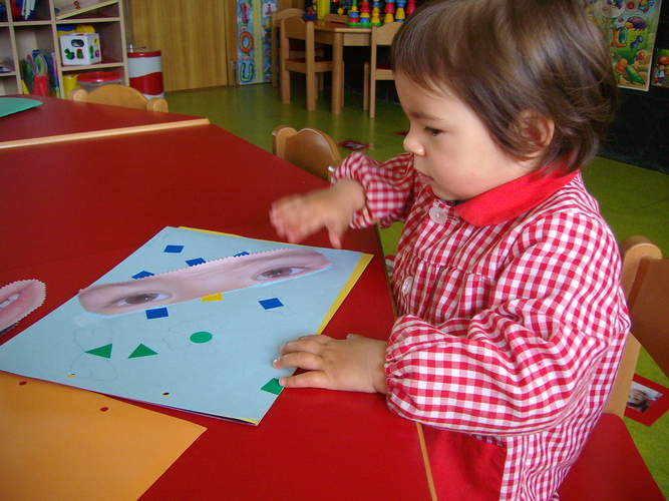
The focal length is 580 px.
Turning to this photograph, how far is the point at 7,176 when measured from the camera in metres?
1.03

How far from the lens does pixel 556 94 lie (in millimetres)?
573

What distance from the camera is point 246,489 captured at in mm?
408

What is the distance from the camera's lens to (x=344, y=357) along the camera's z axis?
53 cm

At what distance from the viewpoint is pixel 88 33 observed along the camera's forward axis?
3.69m

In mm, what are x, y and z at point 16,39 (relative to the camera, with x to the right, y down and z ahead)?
(-2022, -1342, 3703)

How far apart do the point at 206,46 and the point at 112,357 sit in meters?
5.03

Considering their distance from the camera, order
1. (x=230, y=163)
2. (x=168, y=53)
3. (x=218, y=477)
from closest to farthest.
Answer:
(x=218, y=477) → (x=230, y=163) → (x=168, y=53)

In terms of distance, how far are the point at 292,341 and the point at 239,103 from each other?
168 inches

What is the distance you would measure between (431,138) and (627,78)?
303 centimetres

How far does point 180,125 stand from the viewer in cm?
140

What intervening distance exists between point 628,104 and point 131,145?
2831mm

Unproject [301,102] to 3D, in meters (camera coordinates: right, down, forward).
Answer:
(-0.27, -1.20, 4.73)

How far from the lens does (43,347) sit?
561mm

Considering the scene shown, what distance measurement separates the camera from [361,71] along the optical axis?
510 centimetres

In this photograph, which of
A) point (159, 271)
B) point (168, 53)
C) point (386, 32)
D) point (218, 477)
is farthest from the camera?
point (168, 53)

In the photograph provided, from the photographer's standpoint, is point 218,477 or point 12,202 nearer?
point 218,477

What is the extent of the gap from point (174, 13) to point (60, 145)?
13.5ft

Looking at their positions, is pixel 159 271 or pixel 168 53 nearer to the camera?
pixel 159 271

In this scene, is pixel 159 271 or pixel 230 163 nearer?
pixel 159 271

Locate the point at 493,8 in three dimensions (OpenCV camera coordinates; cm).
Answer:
(16, -24, 57)

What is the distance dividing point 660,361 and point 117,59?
3.99 meters

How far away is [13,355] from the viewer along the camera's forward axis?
1.80ft
